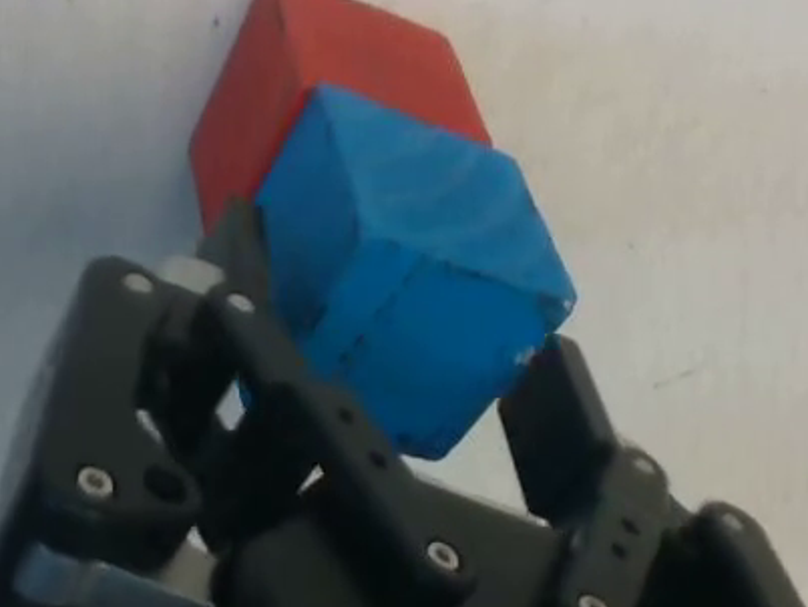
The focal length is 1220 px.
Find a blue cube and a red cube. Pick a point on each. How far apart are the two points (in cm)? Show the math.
Blue cube: at (421, 282), depth ≈ 22.2 cm
Red cube: at (308, 35), depth ≈ 26.3 cm
Gap in the image plane ≈ 6.2 cm
Depth gap = 26.3 - 22.2 = 4.1 cm
Total distance = √(gap in the image plane² + depth gap²) = √(6.2² + 4.1²) = 7.4 cm
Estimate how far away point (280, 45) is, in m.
0.261
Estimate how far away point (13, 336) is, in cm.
35.2
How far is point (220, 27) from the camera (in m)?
0.289
